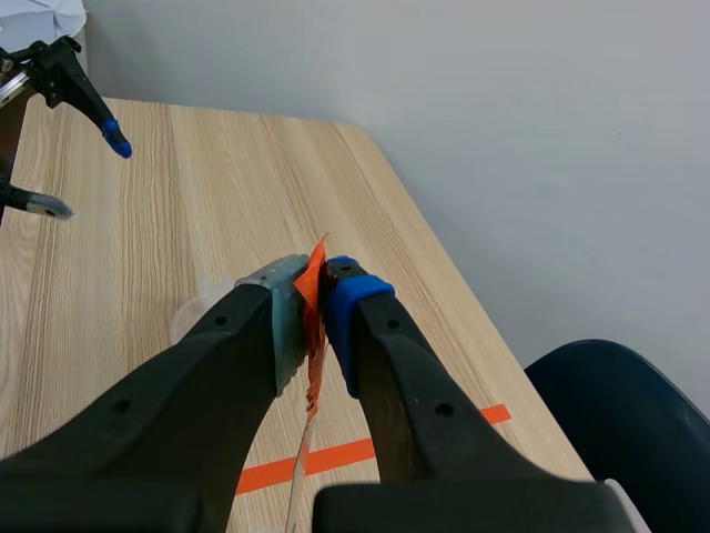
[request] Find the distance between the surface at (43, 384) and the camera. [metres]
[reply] 0.392 m
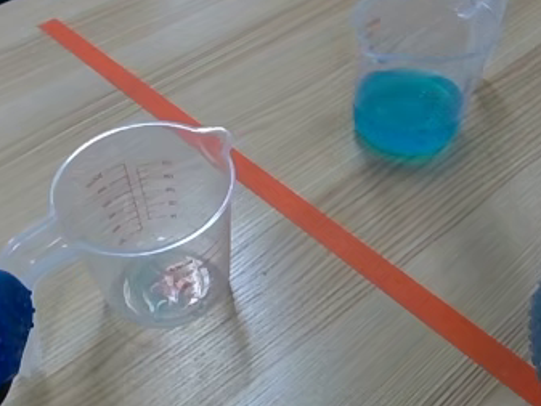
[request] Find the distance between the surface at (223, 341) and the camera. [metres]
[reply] 0.351 m
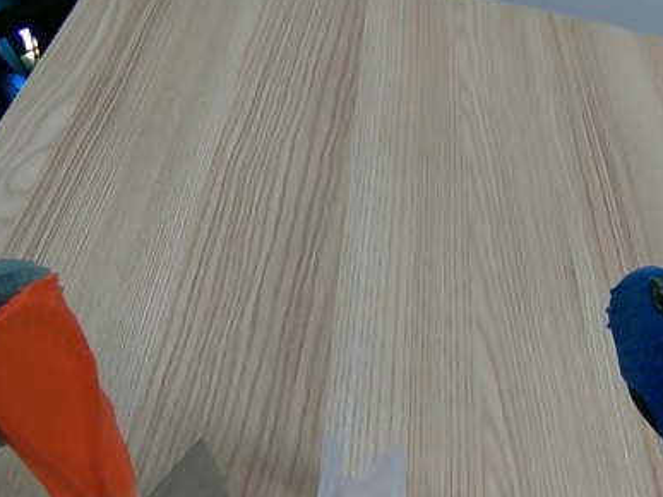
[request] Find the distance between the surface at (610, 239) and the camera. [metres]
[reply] 0.412 m
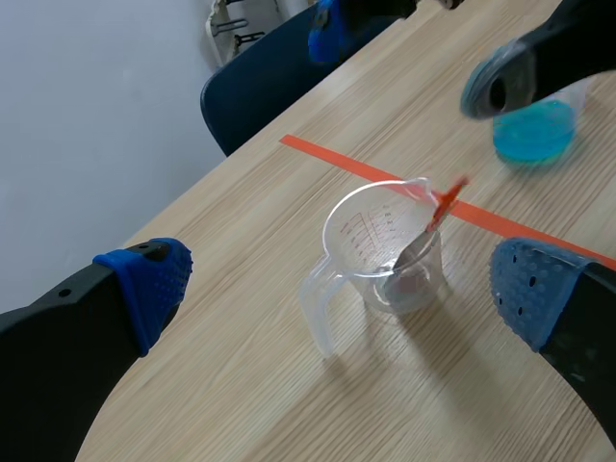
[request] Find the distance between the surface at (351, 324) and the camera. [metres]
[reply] 0.345 m
